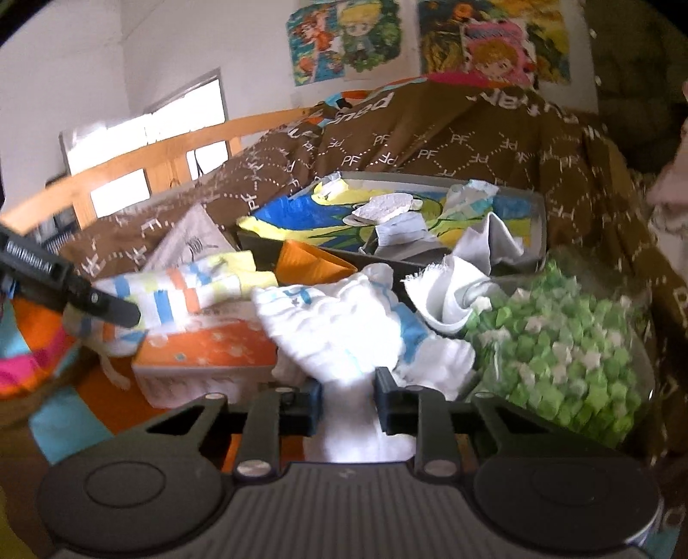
Compared with the spot at [406, 142], is the white quilted cloth at pixel [344, 331] farther from the camera?
(A) No (B) Yes
A
How far away from the viewer does the spot at [403, 351] sit?
(A) 10.2 centimetres (B) 16.1 centimetres (C) 6.4 centimetres (D) 4.0 centimetres
B
Which of these two is further from the camera: the spot at [420, 467], the spot at [293, 419]?
(A) the spot at [293, 419] (B) the spot at [420, 467]
A
Determine whether the spot at [609, 291] is positioned at a distance of less than 8 centimetres from the camera.
(A) Yes (B) No
B
Out of the spot at [559, 368] and the spot at [457, 35], which is closer in?
(A) the spot at [559, 368] (B) the spot at [457, 35]
A
how far is it the spot at [293, 419] to the white quilted cloth at pixel [344, 331]
(A) 6.7 centimetres (B) 2.8 centimetres (C) 1.8 centimetres (D) 4.4 centimetres
A
What's the distance between the spot at [420, 467] and the spot at [609, 291]?
(A) 60.0 centimetres (B) 11.1 centimetres (C) 19.4 centimetres (D) 34.1 centimetres
C
